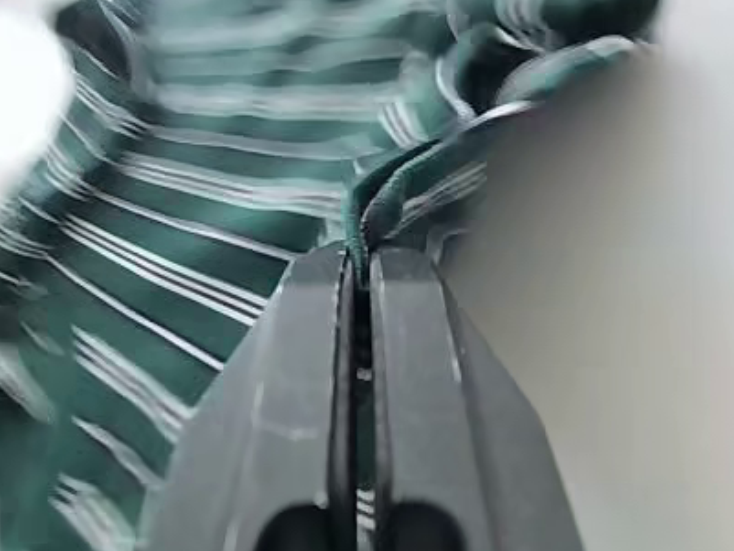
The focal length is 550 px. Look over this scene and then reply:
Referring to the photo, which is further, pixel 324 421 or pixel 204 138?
pixel 204 138

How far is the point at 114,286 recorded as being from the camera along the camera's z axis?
0.223 meters

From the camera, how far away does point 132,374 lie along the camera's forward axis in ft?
0.639

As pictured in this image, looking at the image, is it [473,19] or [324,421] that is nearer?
[324,421]

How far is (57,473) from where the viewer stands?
201mm

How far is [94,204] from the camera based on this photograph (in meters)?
0.263

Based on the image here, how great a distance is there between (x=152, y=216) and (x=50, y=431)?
0.298 feet

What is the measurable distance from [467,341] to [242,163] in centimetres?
15.8

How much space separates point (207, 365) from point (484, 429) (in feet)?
0.419

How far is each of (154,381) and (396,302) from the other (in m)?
0.138

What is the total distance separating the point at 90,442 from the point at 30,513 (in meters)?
0.035

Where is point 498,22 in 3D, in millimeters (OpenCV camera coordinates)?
(37, -70, 152)

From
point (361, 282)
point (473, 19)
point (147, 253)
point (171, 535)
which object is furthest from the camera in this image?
point (147, 253)

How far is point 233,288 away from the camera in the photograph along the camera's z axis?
0.586 feet

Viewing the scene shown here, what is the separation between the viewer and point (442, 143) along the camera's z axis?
0.387 ft

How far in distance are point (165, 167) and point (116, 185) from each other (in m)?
0.036

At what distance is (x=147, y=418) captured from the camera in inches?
7.13

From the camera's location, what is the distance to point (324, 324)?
70mm

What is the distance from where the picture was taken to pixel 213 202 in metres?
0.205

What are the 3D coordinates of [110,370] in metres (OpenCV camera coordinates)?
(-0.094, 0.035, 0.203)

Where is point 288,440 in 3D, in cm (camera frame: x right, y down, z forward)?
(-0.8, 1.7, 5.8)

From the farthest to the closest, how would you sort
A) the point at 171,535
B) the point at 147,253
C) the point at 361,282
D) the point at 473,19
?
the point at 147,253, the point at 473,19, the point at 361,282, the point at 171,535

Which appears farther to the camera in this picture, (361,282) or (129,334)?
(129,334)
